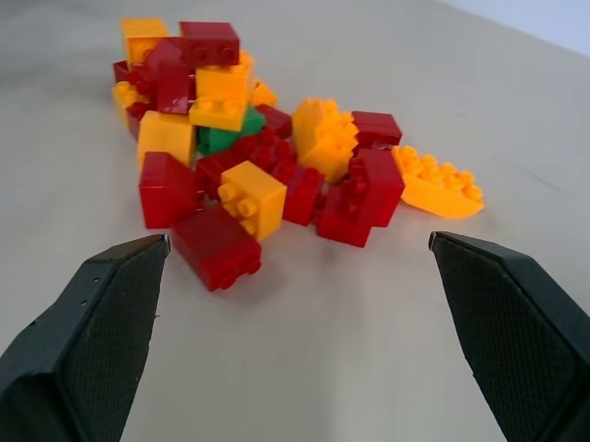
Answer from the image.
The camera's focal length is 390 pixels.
Does the camera see the spot at 243,238 from a shorter distance than the spot at 336,161? Return a boolean.
True
Find the distance between the spot at 501,371 and the camera. Reply in plain English.
That's 2.9 in.
How far away from the viewer does the spot at 128,362 sit? Reply in plain English.
The camera is 2.9 in from the spot at 128,362.
Could you estimate how far the spot at 120,205 is from the camera? Reply in plain English.
The camera is 8.5 in from the spot at 120,205.
Checking: how far is the spot at 336,161 from the spot at 501,371? Reply in plain English.
Roughly 7.1 in in a straight line.
Estimate the distance that separates the spot at 243,238 and the spot at 120,205. Reply in plain English.
That's roughly 3.2 in.
Estimate the real-world distance between the spot at 128,362 and the spot at 183,189. Reply in plain English.
About 5.4 in.
The spot at 183,189 — depth? Reply in plain English.
7.9 in or so.
